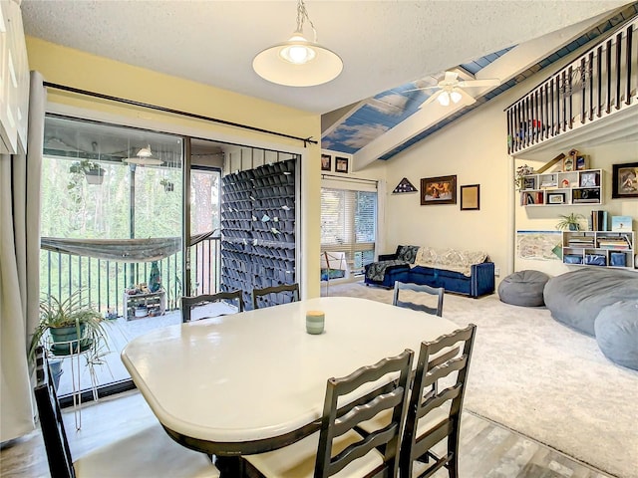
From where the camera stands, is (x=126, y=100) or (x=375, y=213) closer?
(x=126, y=100)

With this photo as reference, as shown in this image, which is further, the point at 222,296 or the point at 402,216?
the point at 402,216

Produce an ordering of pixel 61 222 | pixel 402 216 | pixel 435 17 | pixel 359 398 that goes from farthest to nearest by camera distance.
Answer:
pixel 402 216
pixel 61 222
pixel 435 17
pixel 359 398

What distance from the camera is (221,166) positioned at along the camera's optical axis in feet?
17.9

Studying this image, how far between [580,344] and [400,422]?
138 inches

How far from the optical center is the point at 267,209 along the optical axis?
461cm

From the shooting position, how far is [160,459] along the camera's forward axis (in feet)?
4.07

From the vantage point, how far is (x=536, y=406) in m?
2.43

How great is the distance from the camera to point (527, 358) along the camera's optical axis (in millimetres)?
3262

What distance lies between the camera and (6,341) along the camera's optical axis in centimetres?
201

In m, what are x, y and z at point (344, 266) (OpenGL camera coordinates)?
(0.48, -0.52, -6.45)

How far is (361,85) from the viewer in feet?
9.90

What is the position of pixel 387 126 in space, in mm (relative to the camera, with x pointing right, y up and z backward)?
(1359, 2232, -6734)

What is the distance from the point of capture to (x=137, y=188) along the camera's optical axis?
297cm

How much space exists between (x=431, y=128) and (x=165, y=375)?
689cm

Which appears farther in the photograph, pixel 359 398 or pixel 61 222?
pixel 61 222

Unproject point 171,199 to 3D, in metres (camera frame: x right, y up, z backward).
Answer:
(-1.35, 0.36, -3.11)

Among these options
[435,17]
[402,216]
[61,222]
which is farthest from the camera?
[402,216]

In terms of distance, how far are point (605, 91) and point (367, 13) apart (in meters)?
4.30

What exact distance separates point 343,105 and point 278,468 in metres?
3.26

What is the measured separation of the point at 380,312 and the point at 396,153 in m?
6.29

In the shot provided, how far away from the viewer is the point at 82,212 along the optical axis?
268cm

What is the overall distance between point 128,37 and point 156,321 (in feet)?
8.04
